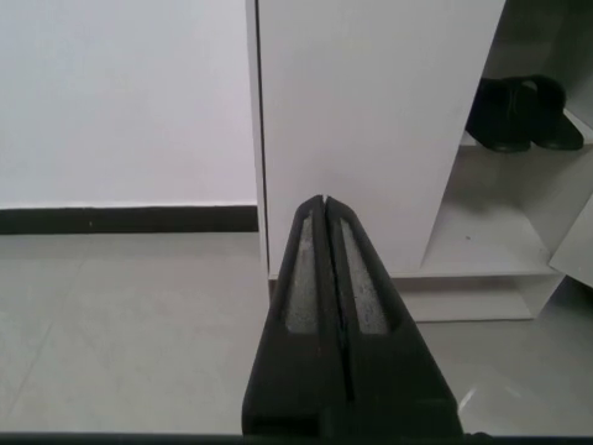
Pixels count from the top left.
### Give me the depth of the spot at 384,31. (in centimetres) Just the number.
36.3

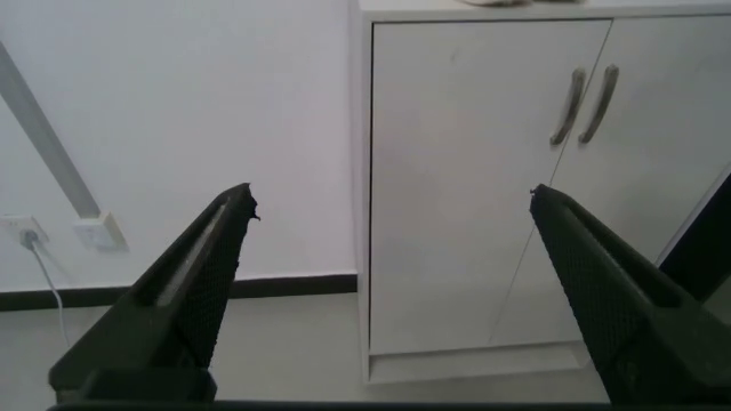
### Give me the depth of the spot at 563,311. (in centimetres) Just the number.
62.8

